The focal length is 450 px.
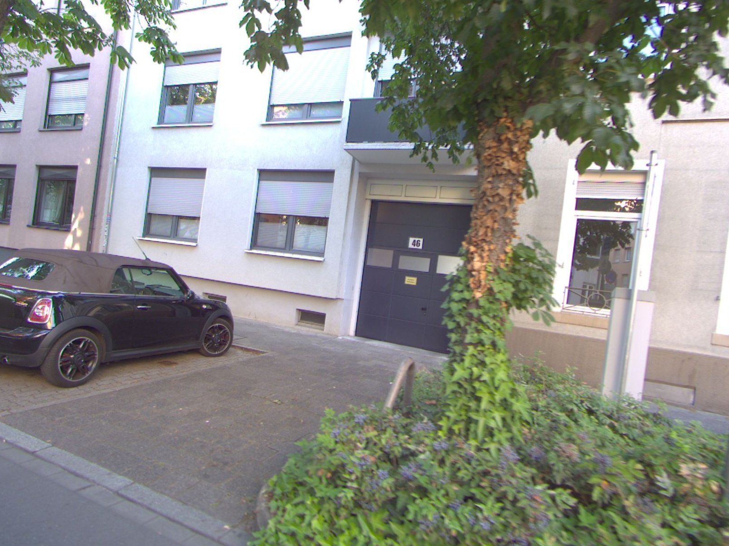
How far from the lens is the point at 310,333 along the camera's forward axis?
390 inches

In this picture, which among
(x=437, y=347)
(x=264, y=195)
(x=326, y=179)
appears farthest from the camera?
(x=264, y=195)

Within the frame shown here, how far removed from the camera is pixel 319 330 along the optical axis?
10031mm

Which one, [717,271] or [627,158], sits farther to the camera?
[717,271]

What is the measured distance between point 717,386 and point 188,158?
12.0m

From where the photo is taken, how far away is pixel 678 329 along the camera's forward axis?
24.3ft

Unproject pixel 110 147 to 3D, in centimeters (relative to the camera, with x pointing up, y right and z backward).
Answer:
(350, -733, -1285)

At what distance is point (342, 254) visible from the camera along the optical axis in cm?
975

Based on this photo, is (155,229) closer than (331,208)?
No

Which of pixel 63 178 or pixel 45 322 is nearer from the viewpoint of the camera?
pixel 45 322

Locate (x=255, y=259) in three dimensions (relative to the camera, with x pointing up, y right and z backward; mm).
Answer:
(306, -2590, -10627)

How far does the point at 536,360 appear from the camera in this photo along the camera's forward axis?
229 inches

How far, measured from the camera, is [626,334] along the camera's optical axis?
17.4 ft

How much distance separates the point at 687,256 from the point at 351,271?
19.9 feet

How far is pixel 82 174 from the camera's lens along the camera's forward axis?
524 inches

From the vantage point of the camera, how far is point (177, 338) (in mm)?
6245

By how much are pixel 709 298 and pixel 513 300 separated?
631 cm

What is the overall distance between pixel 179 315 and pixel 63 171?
35.4 ft

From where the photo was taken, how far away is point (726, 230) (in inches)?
284

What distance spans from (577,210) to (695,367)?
3.05 m

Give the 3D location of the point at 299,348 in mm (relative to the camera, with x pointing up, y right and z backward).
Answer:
(-1342, -1196, -8213)

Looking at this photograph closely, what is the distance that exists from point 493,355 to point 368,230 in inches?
300

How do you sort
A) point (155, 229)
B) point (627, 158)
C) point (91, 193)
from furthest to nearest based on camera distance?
point (91, 193)
point (155, 229)
point (627, 158)
